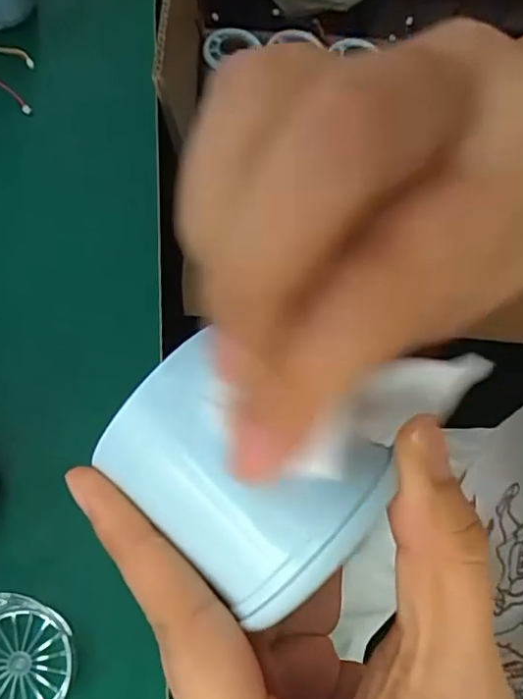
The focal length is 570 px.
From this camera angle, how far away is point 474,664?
122 millimetres

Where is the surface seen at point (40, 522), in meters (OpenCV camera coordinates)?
(-0.128, 0.102, 0.302)

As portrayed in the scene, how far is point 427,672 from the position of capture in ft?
0.393

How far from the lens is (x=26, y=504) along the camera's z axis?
30.5cm

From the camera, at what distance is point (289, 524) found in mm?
117

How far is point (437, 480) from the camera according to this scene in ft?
0.415

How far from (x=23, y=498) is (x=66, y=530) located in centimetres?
3.2

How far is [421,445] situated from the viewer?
12.7 centimetres

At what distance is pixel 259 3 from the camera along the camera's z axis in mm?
742

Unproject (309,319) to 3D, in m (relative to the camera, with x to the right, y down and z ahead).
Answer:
(0.007, -0.004, 0.100)

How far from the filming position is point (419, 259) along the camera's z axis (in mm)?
103

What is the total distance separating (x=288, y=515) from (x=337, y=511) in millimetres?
10

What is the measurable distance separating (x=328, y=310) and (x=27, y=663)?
248mm

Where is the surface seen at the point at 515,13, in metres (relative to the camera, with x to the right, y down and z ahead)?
(0.514, -0.686, 1.433)

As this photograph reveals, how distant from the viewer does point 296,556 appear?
0.378 feet
